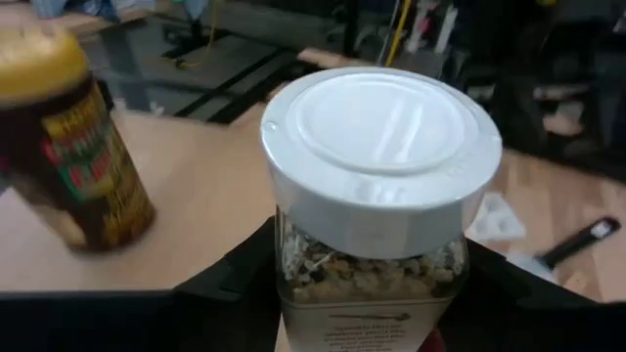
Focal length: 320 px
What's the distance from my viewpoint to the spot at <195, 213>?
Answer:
8.0 inches
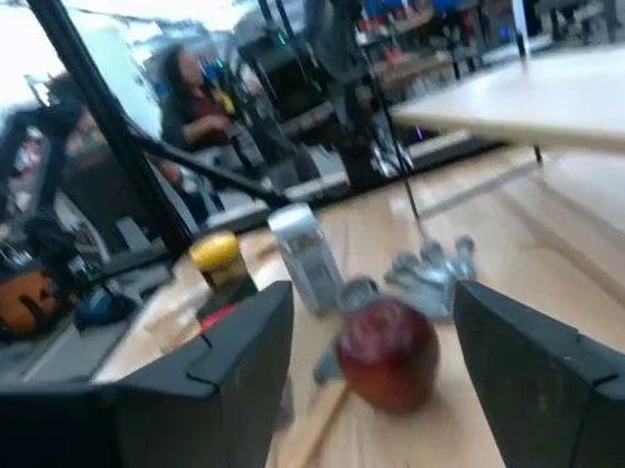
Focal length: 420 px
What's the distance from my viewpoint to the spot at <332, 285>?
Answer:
17.3 inches
